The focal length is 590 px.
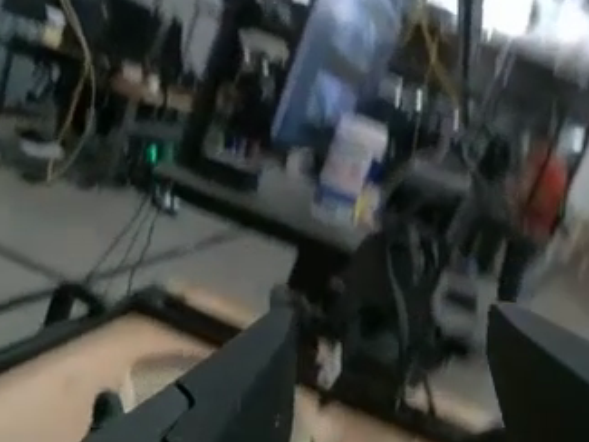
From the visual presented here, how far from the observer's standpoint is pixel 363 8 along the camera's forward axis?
1276 mm

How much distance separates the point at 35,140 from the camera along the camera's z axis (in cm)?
450.1

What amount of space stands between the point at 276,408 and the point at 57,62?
183.82 inches

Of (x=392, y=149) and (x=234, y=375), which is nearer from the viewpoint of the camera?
(x=234, y=375)

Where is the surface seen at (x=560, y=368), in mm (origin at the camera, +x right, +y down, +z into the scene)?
(36, 20, 76)

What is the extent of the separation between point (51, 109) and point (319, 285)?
12.642ft

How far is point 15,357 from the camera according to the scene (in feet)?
2.047

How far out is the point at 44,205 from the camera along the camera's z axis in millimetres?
3858

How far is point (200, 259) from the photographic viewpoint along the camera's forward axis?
3.823 metres

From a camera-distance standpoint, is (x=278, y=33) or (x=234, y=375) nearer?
(x=234, y=375)

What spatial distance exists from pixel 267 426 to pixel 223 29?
1.206 metres

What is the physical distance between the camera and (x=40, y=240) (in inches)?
129.63

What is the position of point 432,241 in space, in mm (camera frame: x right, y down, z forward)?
(130, 20, 544)

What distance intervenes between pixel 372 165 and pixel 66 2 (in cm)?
380.6

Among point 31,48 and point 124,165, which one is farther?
point 124,165

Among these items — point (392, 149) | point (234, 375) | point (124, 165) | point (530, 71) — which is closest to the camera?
point (234, 375)

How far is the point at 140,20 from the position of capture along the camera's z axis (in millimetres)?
4606

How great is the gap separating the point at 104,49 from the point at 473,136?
165.57 inches

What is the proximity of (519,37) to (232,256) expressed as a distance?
258.3 cm

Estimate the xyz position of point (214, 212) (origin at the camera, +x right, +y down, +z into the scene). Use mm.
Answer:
(-155, -16, 1180)

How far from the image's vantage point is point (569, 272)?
437.9cm

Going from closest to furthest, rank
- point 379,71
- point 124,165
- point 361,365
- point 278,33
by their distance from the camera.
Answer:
point 361,365
point 278,33
point 379,71
point 124,165

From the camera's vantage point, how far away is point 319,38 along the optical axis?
110.8cm
